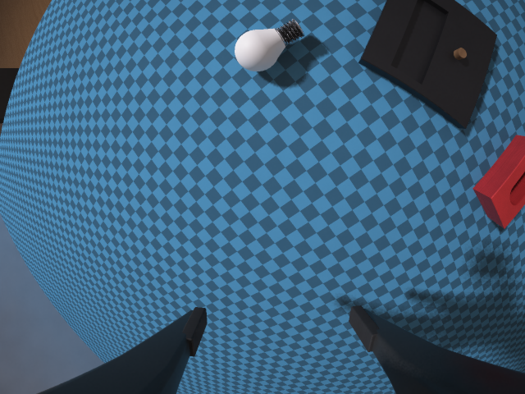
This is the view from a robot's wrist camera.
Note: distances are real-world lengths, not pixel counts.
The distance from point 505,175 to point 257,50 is 18.7 cm.
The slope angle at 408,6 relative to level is 0 deg.
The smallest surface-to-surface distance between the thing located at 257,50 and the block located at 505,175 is 16.4 cm.
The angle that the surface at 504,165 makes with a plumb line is 0 deg.
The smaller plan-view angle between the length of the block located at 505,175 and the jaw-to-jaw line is 49 deg.
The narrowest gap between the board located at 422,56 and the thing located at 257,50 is 3.8 cm.
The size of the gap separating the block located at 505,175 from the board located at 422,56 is 4.5 cm.
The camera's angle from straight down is 21 deg.
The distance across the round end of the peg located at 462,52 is 0.7 cm.
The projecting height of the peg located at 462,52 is 0.7 cm.
